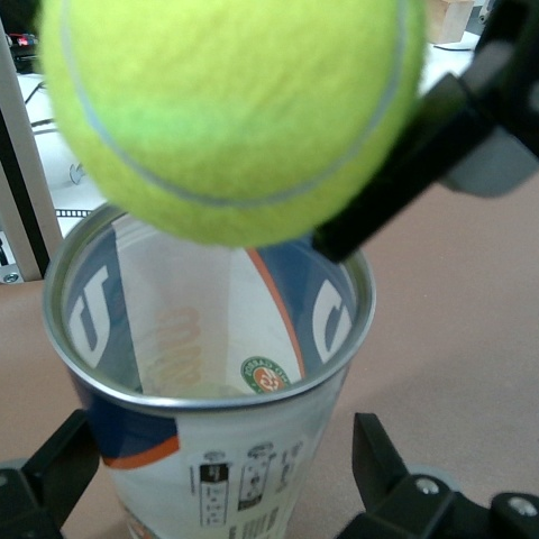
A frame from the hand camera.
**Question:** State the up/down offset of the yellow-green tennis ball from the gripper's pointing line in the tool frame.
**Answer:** Nudge it 9.7 cm up.

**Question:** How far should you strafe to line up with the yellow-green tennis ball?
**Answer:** Best guess: 0.6 cm to the right.

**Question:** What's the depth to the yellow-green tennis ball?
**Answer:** It's roughly 7.6 cm from the lens.

